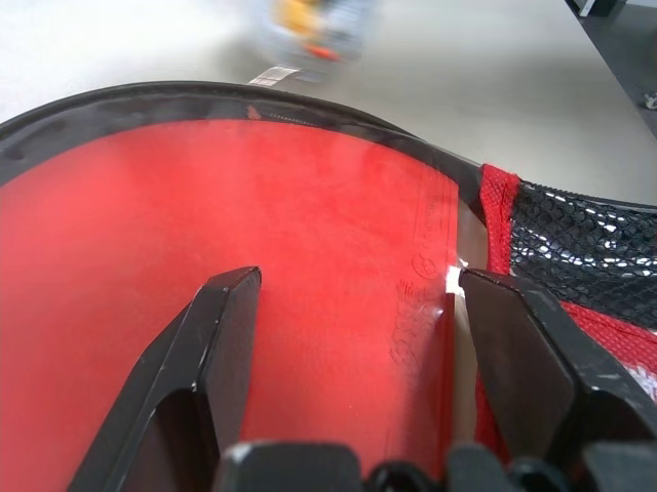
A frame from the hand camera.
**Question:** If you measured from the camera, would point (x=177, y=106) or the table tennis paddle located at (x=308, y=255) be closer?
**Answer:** the table tennis paddle located at (x=308, y=255)

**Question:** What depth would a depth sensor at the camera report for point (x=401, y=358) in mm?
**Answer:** 99 millimetres

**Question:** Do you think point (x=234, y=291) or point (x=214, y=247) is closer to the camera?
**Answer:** point (x=234, y=291)

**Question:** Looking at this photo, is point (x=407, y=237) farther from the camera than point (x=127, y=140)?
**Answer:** no

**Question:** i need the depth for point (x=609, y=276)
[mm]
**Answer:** 110 millimetres

